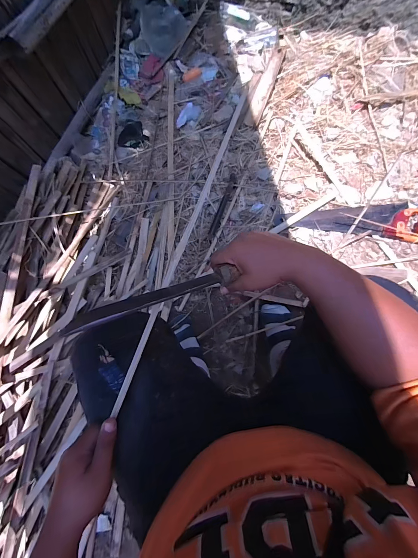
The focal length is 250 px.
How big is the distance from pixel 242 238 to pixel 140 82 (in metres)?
1.059

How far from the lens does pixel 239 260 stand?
358 mm

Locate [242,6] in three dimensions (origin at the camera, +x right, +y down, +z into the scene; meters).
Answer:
(0.143, -1.152, 1.018)

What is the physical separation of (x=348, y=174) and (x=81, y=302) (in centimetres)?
97.4

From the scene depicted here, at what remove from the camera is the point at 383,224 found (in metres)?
0.796

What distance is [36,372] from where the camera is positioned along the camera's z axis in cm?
72.0

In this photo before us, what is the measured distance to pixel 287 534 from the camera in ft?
0.795

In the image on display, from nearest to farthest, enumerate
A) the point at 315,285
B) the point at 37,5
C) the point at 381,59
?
the point at 315,285 < the point at 37,5 < the point at 381,59

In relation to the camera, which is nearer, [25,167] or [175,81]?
[25,167]

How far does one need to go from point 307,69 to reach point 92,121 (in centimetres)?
87.9

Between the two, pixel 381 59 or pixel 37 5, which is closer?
pixel 37 5

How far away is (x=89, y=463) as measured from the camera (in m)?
0.346

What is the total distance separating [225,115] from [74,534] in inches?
45.28

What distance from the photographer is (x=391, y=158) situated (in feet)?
2.781

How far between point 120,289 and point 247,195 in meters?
0.533

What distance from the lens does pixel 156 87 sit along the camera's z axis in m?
1.000

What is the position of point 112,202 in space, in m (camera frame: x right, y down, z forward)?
(-0.334, -0.267, 0.883)

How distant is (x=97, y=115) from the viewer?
1.004m

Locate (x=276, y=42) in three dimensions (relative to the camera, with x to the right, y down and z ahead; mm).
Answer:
(283, -985, 1006)

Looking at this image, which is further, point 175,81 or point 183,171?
point 175,81

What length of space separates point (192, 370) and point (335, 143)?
910 mm

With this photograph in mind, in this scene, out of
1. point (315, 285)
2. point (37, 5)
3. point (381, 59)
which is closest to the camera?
point (315, 285)

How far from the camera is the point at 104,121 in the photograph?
40.02 inches
